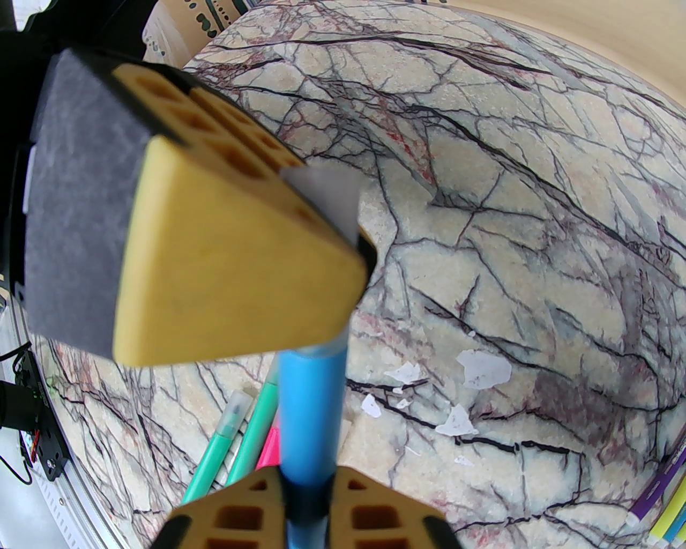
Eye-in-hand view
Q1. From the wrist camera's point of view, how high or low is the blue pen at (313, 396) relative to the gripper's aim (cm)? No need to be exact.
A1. 3 up

